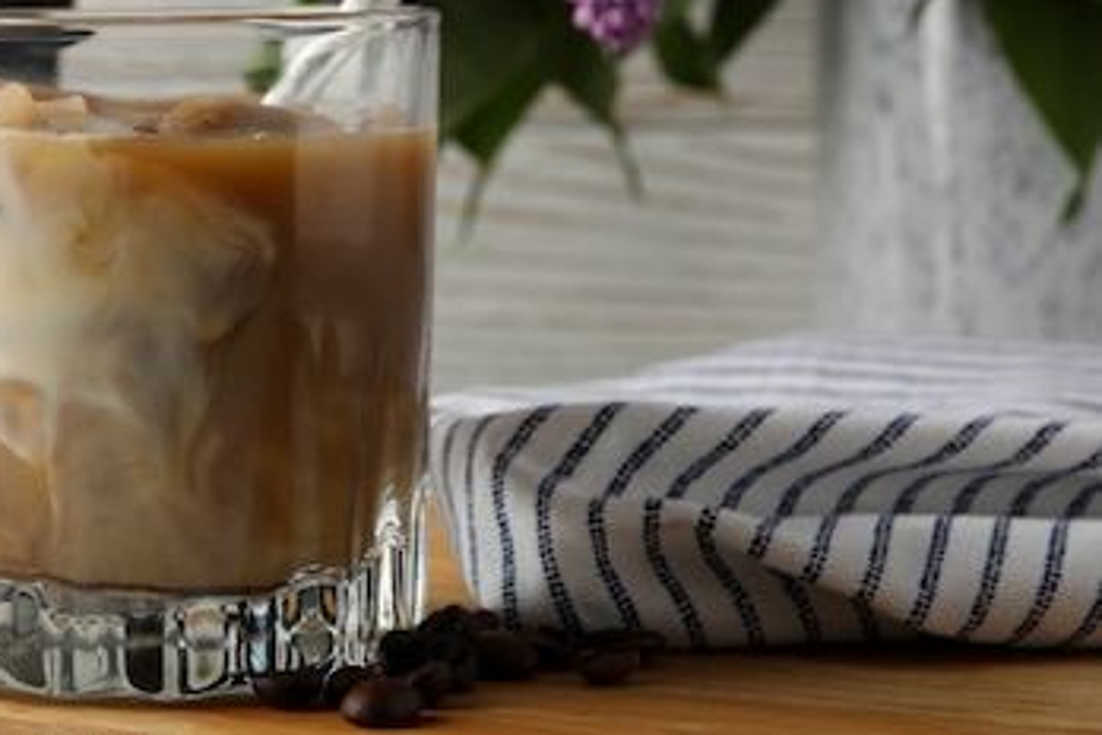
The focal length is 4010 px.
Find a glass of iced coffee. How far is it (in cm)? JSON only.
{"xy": [128, 337], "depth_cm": 55.3}
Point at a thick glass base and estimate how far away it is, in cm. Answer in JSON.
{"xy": [125, 628], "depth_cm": 55.7}
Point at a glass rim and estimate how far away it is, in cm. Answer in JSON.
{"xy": [112, 17], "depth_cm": 55.8}
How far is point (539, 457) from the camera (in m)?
0.61
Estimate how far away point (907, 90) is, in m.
0.79
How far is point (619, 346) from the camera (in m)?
0.94
